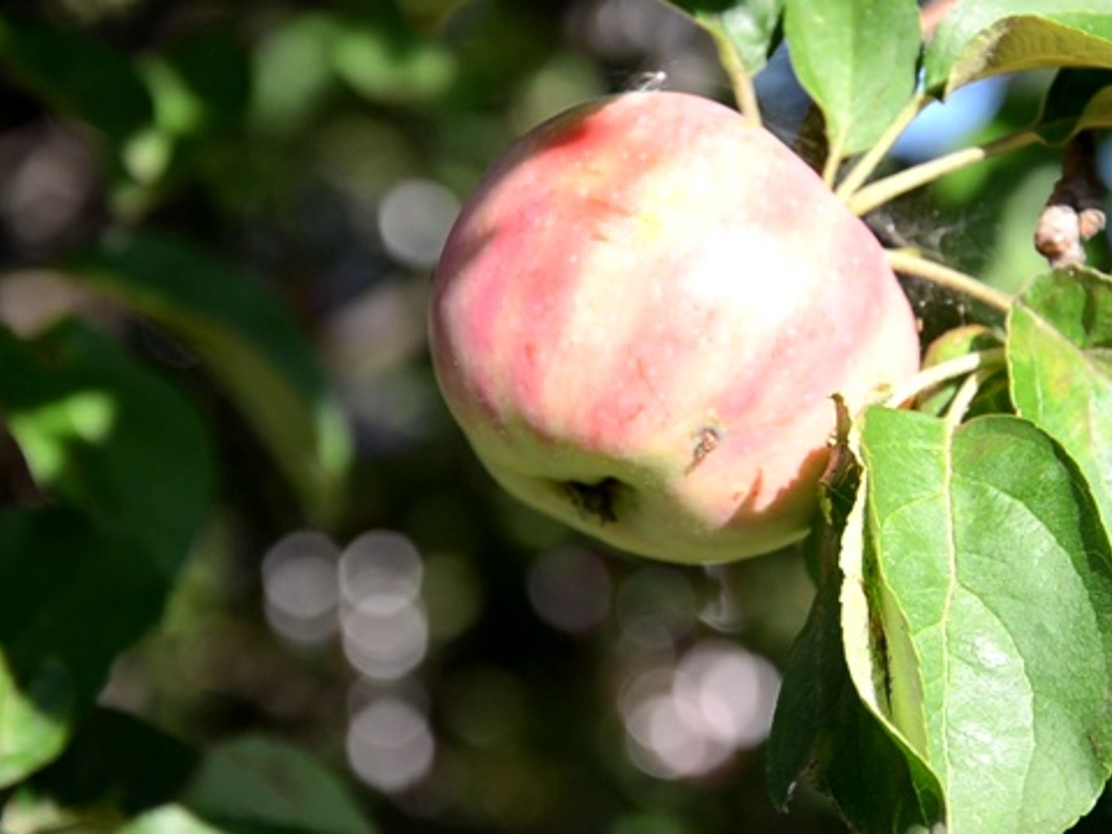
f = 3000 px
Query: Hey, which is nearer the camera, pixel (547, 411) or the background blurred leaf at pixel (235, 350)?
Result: Weighing pixel (547, 411) against the background blurred leaf at pixel (235, 350) for camera distance, the nearer is pixel (547, 411).
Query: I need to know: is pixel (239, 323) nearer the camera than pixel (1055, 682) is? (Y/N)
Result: N
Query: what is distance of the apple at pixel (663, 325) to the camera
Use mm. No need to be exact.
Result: From the look of it, the apple at pixel (663, 325) is 386 millimeters from the camera.
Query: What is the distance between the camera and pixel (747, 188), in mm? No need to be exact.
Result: The image puts pixel (747, 188) at a depth of 395 millimeters.
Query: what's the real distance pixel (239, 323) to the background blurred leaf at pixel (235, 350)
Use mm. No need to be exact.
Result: The straight-line distance between pixel (239, 323) and the background blurred leaf at pixel (235, 350) is 11 millimeters.
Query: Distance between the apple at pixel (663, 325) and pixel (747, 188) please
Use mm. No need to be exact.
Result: The distance from the apple at pixel (663, 325) to pixel (747, 188) is 23 millimeters.
